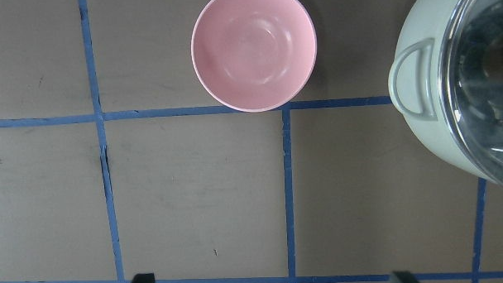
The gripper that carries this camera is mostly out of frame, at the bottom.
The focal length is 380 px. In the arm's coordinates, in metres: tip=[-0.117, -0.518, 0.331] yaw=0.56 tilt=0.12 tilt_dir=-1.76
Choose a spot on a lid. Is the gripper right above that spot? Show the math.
Lid: pixel (472, 45)
Where the gripper would land: (271, 140)
Gap right in the picture ≈ 0.211 m
Gap up in the picture ≈ 0.110 m
Picture right, in the arm's axes = (cos(yaw), sin(yaw)) = (cos(0.56), sin(0.56)) = (0.847, 0.531)
Picture up, in the arm's axes = (-sin(yaw), cos(yaw)) = (-0.531, 0.847)
Move = gap right × picture right + gap up × picture up = 0.211 × (0.847, 0.531) + 0.110 × (-0.531, 0.847) = (0.120, 0.205) m
Target = tip + move = (-0.117, -0.518) + (0.120, 0.205) = (0.003, -0.313) m
Length of the move = √(0.120² + 0.205²) = 0.238 m
Lined up (within 0.02 m)? 0.238 ≥ 0.02, so no
